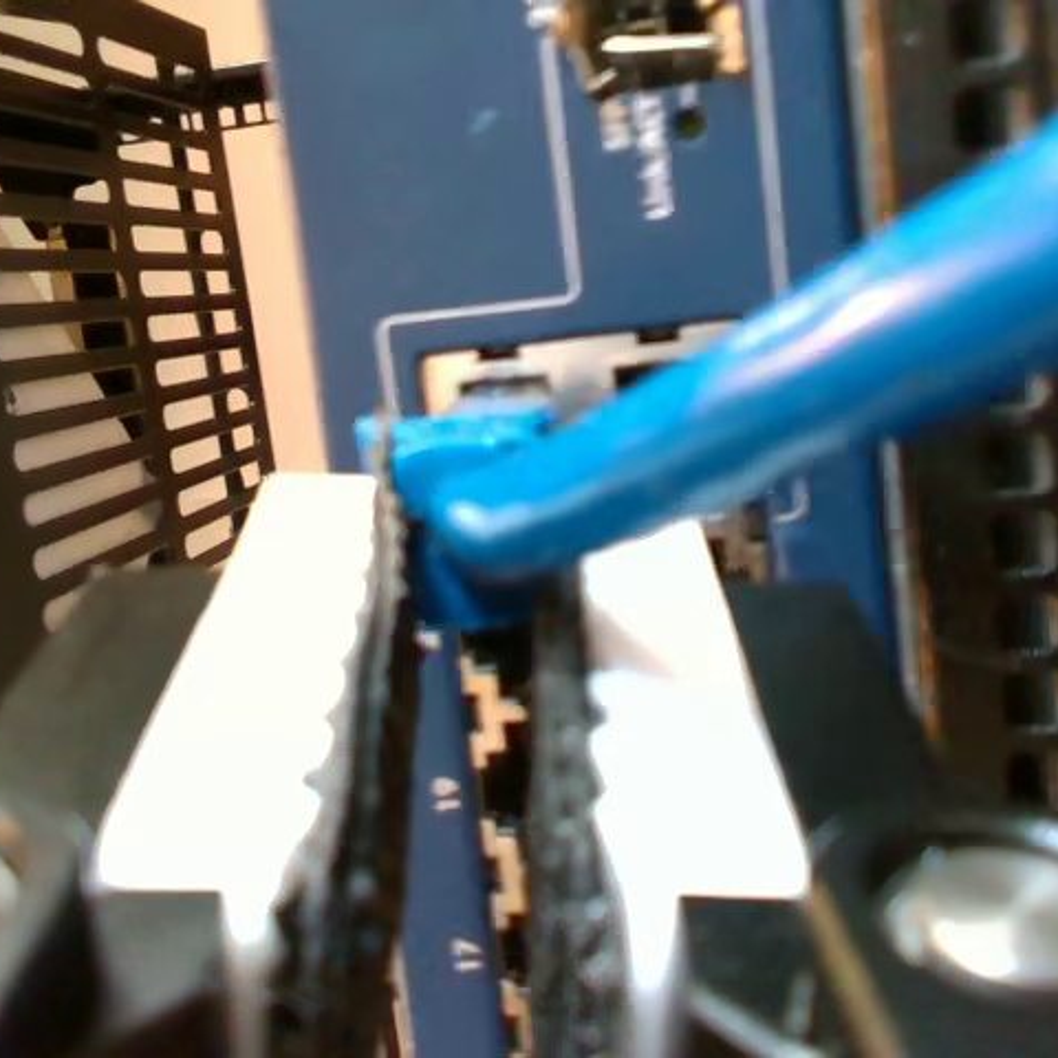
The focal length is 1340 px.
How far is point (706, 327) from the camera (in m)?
0.113
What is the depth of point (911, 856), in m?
0.064
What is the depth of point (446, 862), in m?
0.133
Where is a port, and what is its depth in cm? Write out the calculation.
Position in the image: (631, 45)
Edges: (569, 49), (743, 49)
Span in pixels = 743 − 569 = 174 px
Physical span ≈ 1.4 cm
Depth = focal length × physical span / span in pixels = 1340 × 1.4 / 174 = 10.8 cm
